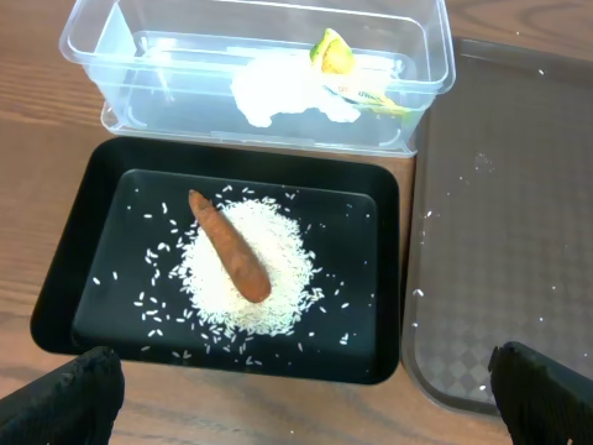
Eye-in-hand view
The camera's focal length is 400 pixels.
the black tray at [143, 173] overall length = 279 mm.
